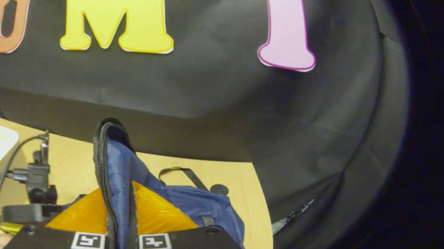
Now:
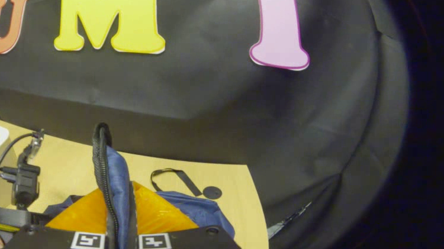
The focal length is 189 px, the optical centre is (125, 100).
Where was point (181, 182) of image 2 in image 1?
[188, 180]
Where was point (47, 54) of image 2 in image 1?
[52, 54]
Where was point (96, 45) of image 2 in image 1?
[104, 45]
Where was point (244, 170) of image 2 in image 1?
[250, 168]
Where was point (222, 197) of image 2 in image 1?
[229, 194]
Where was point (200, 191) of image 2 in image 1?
[208, 188]
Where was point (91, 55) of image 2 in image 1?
[98, 55]
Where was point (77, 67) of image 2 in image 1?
[84, 67]
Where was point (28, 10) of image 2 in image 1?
[32, 9]
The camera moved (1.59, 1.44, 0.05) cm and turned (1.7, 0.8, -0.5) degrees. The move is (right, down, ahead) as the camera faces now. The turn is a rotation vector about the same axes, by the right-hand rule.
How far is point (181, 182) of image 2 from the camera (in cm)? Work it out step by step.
Match in image 1: (188, 180)
Lens distortion: too large to triangulate
Depth ≈ 46.0 cm
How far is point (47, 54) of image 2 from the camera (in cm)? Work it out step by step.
Match in image 1: (52, 54)
Lens distortion: too large to triangulate
Depth ≈ 57.1 cm
